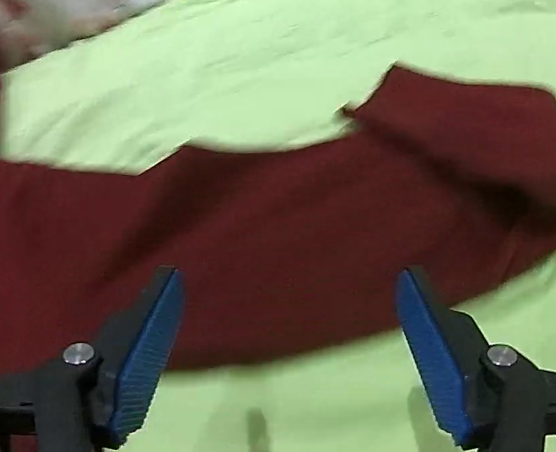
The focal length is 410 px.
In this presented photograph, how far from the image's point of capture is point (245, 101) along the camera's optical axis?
306mm

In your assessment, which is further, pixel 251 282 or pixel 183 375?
pixel 251 282

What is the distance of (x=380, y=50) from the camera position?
30.6cm

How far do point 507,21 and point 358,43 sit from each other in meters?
0.143

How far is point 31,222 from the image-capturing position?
0.287 metres

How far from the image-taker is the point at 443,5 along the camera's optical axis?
32.4cm

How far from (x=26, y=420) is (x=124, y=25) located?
489mm

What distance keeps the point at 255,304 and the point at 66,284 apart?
13.3 cm

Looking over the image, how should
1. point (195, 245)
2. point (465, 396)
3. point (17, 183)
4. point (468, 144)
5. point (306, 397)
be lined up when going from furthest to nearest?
point (17, 183) → point (195, 245) → point (468, 144) → point (306, 397) → point (465, 396)

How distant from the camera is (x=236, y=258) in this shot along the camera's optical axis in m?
0.233

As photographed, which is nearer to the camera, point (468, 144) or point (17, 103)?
point (468, 144)

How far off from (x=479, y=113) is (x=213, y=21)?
0.285 m

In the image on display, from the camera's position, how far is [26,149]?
1.178 ft

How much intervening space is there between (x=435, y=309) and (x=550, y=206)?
14.2 cm

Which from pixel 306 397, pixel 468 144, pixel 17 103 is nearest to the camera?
pixel 306 397

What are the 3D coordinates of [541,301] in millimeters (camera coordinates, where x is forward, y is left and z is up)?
(164, -122, -40)

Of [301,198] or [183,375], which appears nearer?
[183,375]

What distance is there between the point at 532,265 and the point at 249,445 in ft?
0.516

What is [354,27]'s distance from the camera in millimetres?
330

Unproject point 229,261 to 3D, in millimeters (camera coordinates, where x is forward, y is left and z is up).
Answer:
(233, 27, -20)

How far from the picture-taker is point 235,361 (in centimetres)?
19.3

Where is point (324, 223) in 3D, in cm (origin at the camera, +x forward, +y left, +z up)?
(23.0, -2.6, 0.1)

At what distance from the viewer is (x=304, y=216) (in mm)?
236
